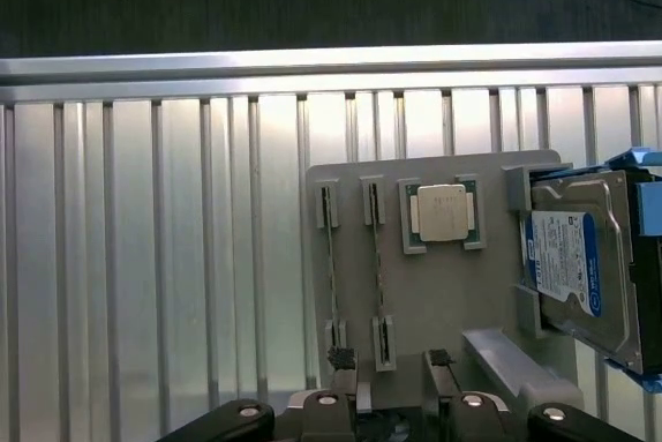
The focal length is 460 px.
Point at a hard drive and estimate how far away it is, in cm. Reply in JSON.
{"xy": [601, 274], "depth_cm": 24.6}
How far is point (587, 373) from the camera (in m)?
0.374
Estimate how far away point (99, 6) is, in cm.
123.5
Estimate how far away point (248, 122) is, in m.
0.375
